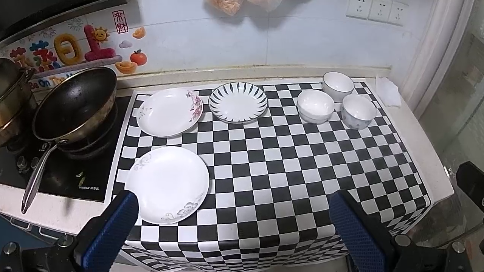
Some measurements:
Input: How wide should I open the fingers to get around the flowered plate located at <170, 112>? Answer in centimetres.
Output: Best guess: 21.5 centimetres.
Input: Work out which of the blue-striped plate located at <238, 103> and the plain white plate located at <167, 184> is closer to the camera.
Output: The plain white plate is closest.
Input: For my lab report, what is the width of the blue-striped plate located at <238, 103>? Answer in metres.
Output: Something like 0.191 metres.
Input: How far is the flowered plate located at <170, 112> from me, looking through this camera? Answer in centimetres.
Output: The camera is 73.4 centimetres from the flowered plate located at <170, 112>.
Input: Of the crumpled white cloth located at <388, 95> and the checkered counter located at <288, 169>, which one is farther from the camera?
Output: Farther: the crumpled white cloth
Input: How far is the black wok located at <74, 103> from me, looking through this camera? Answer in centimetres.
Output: About 67.2 centimetres from the camera.
